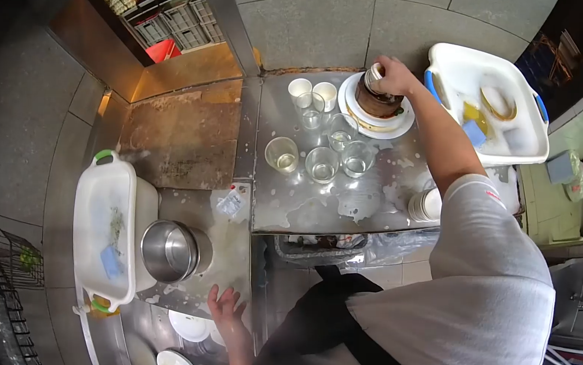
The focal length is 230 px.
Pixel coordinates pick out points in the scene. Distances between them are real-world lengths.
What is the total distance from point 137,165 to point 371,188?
0.785 m

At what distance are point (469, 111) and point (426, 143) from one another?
27.4 cm

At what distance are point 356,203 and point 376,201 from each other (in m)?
0.053

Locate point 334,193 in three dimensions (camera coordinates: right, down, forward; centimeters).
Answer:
(11.4, 2.8, 59.5)

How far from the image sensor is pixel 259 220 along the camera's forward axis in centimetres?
60.2

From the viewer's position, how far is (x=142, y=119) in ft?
2.446

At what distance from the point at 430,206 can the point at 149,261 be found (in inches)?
29.09

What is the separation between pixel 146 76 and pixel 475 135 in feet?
4.112

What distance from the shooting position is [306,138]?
66.1cm

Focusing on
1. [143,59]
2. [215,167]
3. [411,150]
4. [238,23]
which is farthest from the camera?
[143,59]

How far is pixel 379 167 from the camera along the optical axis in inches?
23.19

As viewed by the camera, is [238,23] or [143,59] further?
[143,59]

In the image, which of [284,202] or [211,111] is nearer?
[284,202]

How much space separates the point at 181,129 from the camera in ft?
2.296

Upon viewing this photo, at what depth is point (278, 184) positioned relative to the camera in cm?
62.2

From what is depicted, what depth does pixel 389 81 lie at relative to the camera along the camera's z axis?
1.480 feet

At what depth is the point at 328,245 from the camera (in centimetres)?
92.0

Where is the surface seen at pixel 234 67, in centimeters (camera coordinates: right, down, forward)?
(-20.9, -41.1, 73.6)

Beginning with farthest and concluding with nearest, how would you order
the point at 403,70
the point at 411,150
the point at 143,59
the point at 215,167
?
the point at 143,59 → the point at 215,167 → the point at 411,150 → the point at 403,70

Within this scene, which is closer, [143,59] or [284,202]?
[284,202]

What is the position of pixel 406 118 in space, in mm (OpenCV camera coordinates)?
(330, -183, 580)

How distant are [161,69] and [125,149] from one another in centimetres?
39.3

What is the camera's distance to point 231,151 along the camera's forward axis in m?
0.654
